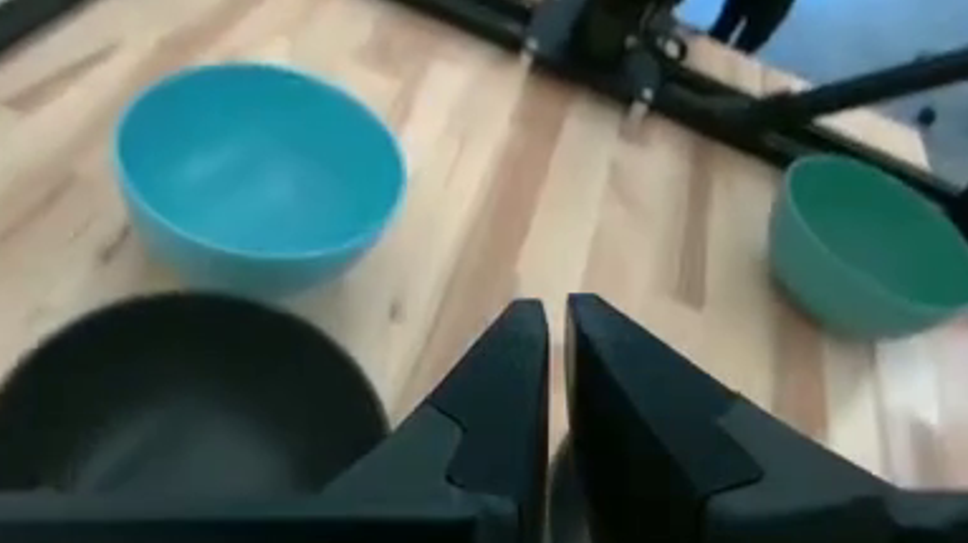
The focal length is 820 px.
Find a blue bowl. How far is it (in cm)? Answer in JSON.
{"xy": [261, 165], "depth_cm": 48.7}
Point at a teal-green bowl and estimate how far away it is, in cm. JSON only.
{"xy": [875, 228], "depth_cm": 63.0}
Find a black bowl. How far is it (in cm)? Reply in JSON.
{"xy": [190, 397], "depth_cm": 36.2}
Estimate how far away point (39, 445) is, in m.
0.313
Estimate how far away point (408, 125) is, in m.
0.604
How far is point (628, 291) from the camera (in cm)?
54.9
